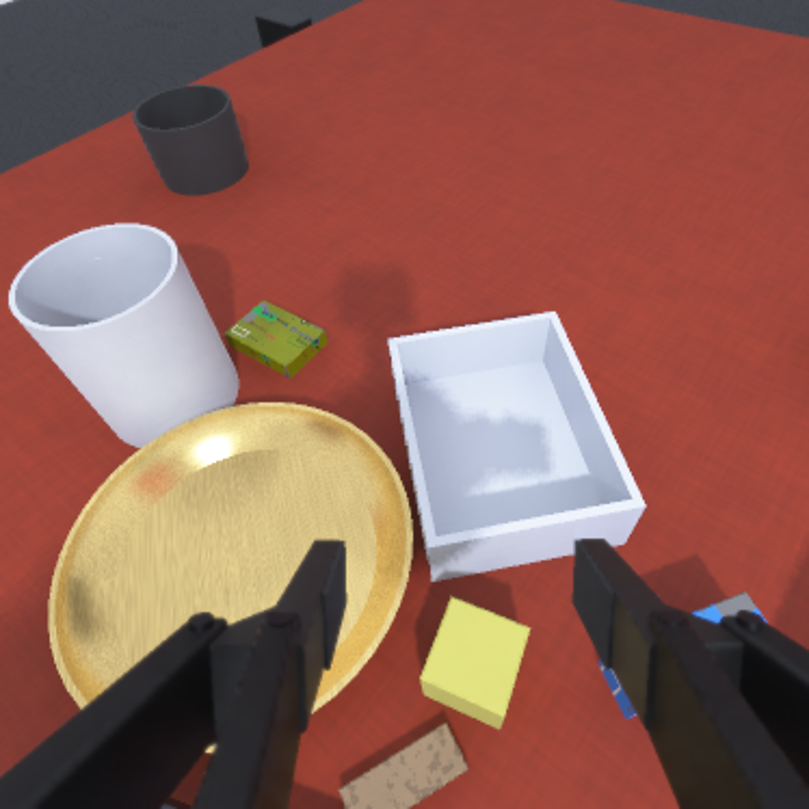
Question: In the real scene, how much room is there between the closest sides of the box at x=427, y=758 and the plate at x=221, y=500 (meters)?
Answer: 0.033

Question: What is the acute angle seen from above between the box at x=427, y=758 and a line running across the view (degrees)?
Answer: 27

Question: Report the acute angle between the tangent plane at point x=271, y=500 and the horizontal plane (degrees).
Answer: 0

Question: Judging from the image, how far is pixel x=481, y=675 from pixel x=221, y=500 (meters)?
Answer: 0.182

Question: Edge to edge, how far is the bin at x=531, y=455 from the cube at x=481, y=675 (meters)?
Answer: 0.021

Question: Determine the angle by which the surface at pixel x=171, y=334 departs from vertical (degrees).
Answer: 0

